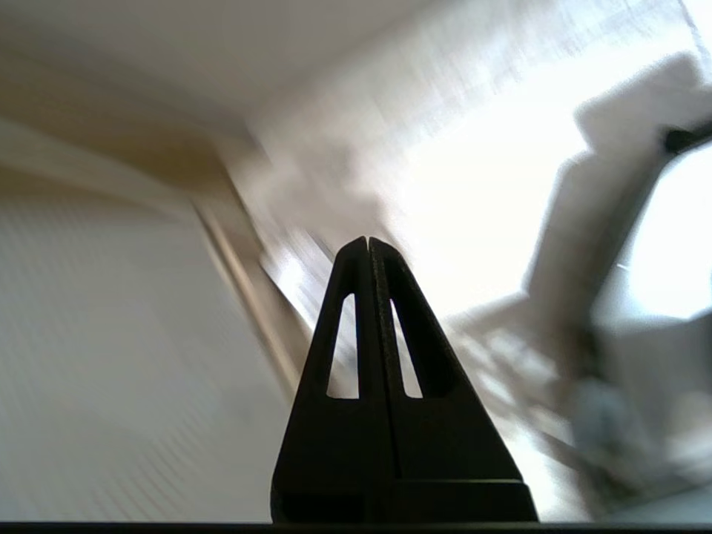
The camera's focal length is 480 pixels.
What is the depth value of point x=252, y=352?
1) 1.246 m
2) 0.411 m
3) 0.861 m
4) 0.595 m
4)
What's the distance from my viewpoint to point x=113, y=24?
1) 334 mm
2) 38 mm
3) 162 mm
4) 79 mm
1)
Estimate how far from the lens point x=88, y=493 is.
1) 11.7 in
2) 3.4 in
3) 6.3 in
1)
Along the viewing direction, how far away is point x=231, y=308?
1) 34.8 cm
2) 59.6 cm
2)
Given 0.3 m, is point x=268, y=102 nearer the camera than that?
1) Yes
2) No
2)
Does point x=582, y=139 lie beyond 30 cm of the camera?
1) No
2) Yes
2)
